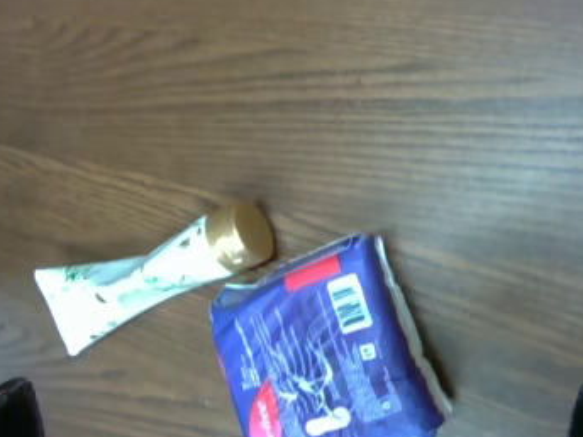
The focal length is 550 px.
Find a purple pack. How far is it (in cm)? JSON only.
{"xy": [338, 400], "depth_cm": 33.0}
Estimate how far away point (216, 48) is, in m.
0.438
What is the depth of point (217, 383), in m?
0.428
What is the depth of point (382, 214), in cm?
38.4
